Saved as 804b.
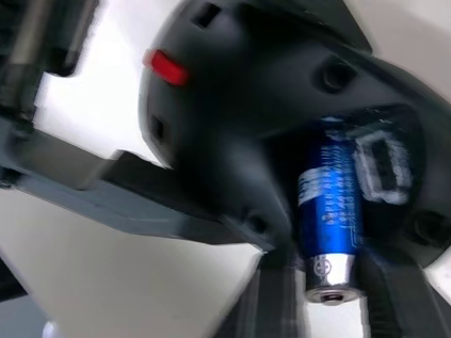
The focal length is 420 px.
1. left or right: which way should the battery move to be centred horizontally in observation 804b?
left
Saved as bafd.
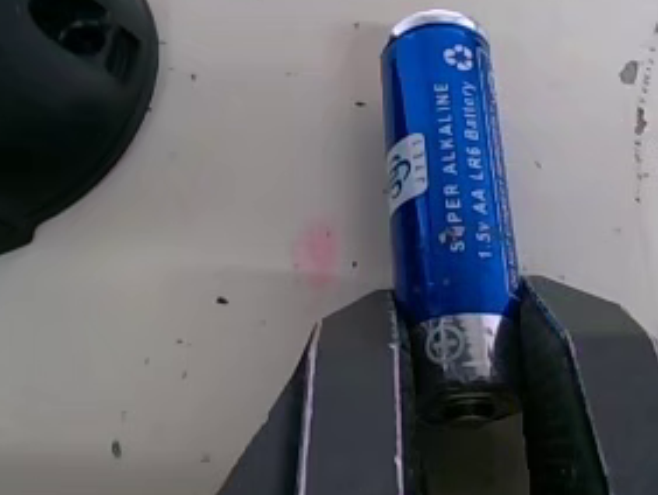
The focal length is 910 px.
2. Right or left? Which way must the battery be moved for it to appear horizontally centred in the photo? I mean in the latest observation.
left
